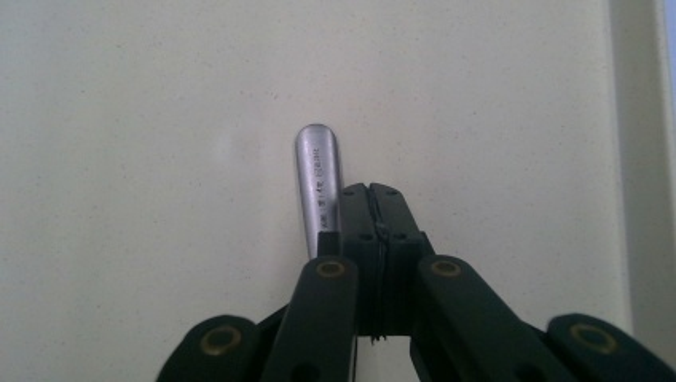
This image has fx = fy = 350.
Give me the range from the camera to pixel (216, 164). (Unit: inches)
Pixel (216, 164) lies at roughly 4.6in from the camera.
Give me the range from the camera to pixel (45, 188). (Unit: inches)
Pixel (45, 188) lies at roughly 4.5in from the camera.
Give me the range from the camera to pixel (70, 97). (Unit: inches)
Pixel (70, 97) lies at roughly 4.7in from the camera.
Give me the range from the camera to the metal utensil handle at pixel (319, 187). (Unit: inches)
The metal utensil handle at pixel (319, 187) lies at roughly 4.6in from the camera.
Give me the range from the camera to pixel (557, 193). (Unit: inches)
Pixel (557, 193) lies at roughly 4.7in from the camera.
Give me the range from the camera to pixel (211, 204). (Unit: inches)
Pixel (211, 204) lies at roughly 4.6in from the camera.
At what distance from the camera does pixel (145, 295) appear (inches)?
Pixel (145, 295) lies at roughly 4.4in from the camera.
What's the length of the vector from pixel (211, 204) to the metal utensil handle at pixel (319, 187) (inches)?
Measured in 3D, the distance from pixel (211, 204) to the metal utensil handle at pixel (319, 187) is 1.5in.
